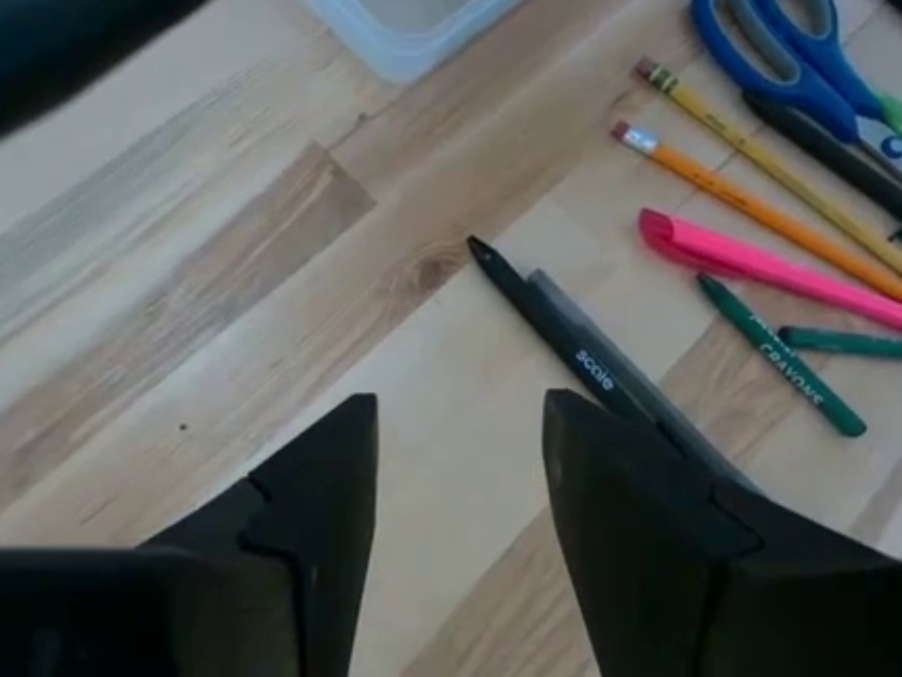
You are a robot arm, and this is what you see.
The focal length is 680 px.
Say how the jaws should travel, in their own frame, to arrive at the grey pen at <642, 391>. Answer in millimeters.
83 mm right, 66 mm down, 142 mm forward
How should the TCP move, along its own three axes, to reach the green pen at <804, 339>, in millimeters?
156 mm right, 53 mm down, 163 mm forward
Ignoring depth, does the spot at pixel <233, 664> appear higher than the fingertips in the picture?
No
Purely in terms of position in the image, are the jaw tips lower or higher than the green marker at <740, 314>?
Lower
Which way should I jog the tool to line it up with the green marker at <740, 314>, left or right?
Right
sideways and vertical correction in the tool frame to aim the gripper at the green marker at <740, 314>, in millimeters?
129 mm right, 42 mm down
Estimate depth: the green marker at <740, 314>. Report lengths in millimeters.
279 mm
